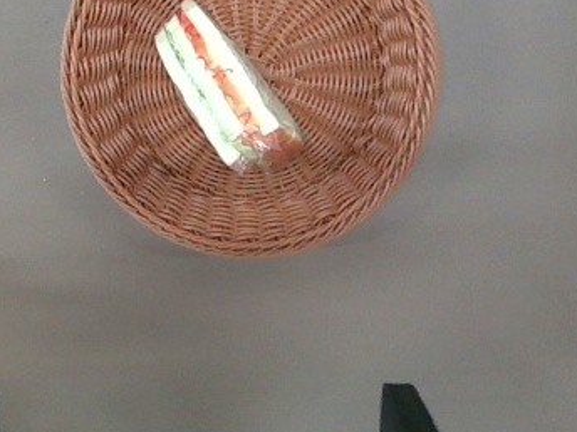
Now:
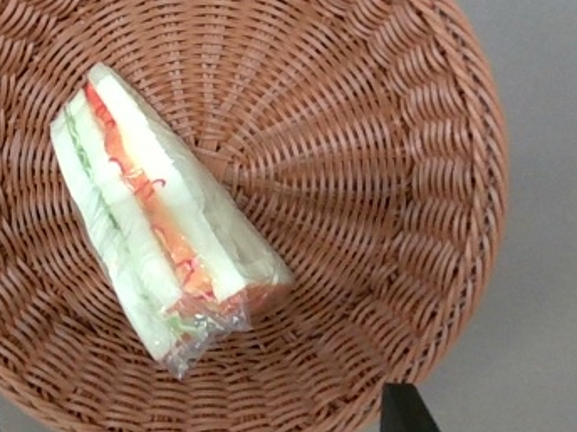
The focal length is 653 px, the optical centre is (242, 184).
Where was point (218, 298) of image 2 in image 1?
[264, 133]
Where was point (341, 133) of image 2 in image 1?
[339, 48]
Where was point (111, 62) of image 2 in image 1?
out of view
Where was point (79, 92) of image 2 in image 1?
[174, 16]
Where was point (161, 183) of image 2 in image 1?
[230, 71]
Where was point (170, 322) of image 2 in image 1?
[236, 146]
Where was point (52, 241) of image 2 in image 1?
[150, 114]
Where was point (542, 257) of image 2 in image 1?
[467, 135]
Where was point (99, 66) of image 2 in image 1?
[188, 0]
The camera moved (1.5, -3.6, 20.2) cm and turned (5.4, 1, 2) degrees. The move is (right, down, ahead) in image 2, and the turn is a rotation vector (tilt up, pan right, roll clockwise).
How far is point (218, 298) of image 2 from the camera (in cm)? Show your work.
In image 1: (264, 133)
Lens distortion: small
Without the rotation = (264, 133) rotated by (-5.4, -1, -2) degrees = (252, 194)
Disparity in y = 194 - 298 = -104 px
Pixels from centre = 194 - 184 = 10 px
Depth = (focal length * move down - pixels from centre * move ahead) / disparity = (653 * (-3.6) - 10 * 20.2) / (-104) = (-2350.8 - 202) / (-104) = -2552.8 / (-104) = 24.5 cm
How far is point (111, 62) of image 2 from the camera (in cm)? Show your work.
In image 1: out of view, so can't triangulate
Depth by eye ~ 33.9 cm
